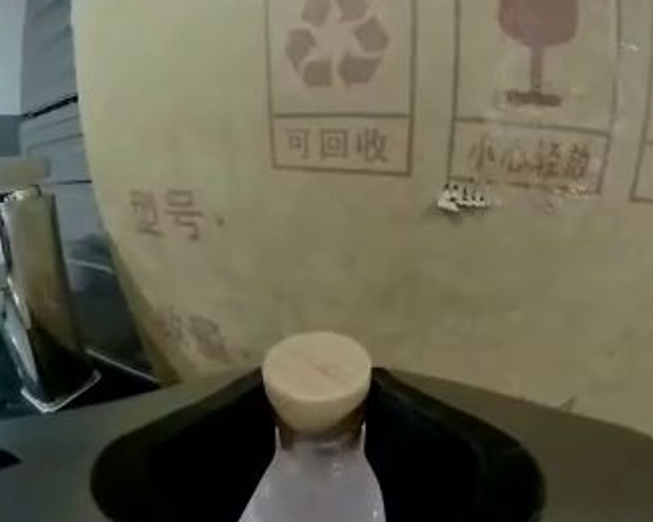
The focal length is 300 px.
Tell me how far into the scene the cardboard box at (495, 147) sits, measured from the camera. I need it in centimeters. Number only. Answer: 7.4
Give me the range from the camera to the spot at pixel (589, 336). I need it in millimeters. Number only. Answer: 89
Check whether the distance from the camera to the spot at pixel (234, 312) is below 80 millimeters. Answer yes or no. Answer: No
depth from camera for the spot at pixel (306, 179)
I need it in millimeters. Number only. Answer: 100
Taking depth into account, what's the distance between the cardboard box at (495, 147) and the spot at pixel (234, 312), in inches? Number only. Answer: 5.1
